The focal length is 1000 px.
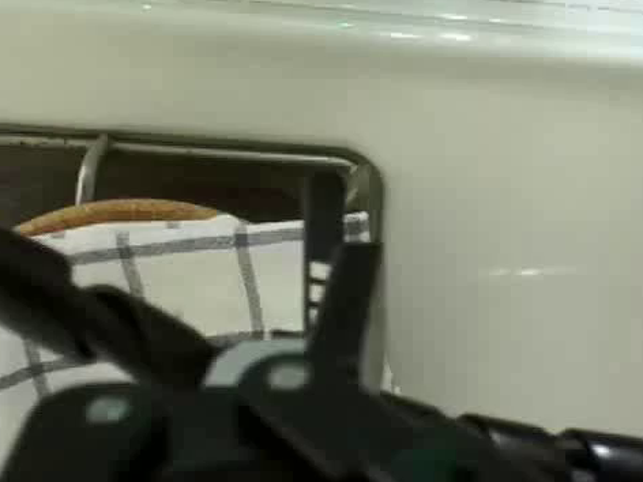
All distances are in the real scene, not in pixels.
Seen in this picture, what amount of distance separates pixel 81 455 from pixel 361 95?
11.81 inches

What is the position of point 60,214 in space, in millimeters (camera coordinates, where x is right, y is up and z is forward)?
(-97, 11, 396)

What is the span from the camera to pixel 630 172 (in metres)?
0.400

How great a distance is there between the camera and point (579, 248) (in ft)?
1.344

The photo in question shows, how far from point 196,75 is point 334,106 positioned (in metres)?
0.054

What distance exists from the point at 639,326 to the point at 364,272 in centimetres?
30.6

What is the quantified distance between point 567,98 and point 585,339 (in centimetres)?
10.5

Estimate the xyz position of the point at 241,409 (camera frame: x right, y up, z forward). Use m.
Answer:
(-0.009, -0.019, 0.116)

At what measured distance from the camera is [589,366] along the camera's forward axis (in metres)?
0.425

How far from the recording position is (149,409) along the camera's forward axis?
0.114 meters

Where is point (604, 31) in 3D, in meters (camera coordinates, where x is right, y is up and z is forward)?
(0.119, 0.089, 0.408)

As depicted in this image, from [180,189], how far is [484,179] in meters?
0.121

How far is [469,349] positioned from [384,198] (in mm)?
76

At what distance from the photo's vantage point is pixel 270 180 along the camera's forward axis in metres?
0.402

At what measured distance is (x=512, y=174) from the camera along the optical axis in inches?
15.78

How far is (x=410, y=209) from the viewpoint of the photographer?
1.330ft

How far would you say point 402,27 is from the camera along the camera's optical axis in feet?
1.296

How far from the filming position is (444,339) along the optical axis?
0.422m
